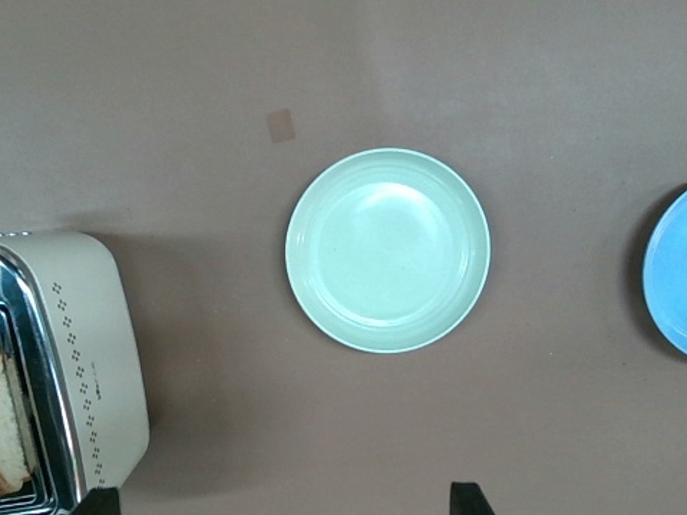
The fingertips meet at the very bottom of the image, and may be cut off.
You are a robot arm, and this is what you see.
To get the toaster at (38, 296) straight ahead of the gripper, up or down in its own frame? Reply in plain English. For pointing at the toaster at (38, 296), the required vertical shift in gripper coordinates is up.
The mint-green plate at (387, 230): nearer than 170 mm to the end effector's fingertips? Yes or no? no
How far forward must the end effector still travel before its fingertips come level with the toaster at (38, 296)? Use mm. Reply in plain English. The gripper's remaining advance to be level with the toaster at (38, 296) is 229 mm.
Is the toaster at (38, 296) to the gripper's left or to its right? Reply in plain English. With the gripper as reference, the toaster at (38, 296) sits to the left.
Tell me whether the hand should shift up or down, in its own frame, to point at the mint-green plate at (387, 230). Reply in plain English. In the tool frame, pointing straight at the mint-green plate at (387, 230) requires the gripper to move up.
